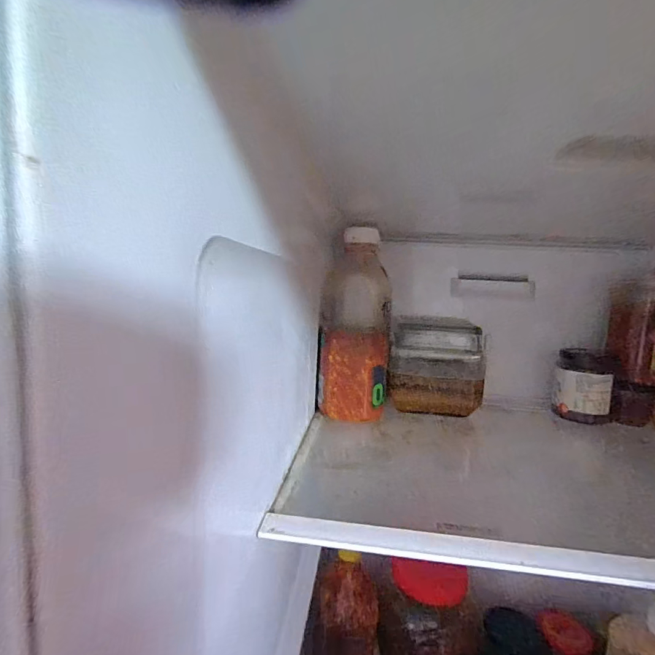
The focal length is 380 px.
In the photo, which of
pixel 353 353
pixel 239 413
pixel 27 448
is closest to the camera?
pixel 27 448

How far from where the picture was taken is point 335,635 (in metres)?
0.47

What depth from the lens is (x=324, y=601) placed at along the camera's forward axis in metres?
0.49

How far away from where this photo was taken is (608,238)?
457mm

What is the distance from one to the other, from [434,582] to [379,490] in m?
0.32

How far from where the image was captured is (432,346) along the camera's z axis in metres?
0.46

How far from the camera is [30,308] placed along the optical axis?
65 mm

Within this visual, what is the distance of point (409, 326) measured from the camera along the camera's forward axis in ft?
1.50

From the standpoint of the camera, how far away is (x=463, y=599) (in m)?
0.49

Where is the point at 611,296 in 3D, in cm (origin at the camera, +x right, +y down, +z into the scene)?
(35.1, -3.8, 47.2)

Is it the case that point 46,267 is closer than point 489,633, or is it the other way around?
point 46,267

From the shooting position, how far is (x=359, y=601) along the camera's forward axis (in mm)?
489

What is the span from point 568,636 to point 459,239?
544 mm

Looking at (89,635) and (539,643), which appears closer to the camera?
(89,635)

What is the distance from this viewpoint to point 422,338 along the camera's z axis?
17.98 inches

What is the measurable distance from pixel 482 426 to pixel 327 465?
222 mm

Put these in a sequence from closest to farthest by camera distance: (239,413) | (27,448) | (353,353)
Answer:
1. (27,448)
2. (239,413)
3. (353,353)

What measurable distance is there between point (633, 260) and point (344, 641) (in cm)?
57.3

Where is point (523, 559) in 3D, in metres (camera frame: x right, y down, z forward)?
(0.112, 0.132, 0.218)

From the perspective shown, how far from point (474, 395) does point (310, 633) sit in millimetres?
358

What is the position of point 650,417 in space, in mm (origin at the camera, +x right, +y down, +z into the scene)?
(385, 108, 456)

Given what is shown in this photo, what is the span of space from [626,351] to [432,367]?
24.3cm
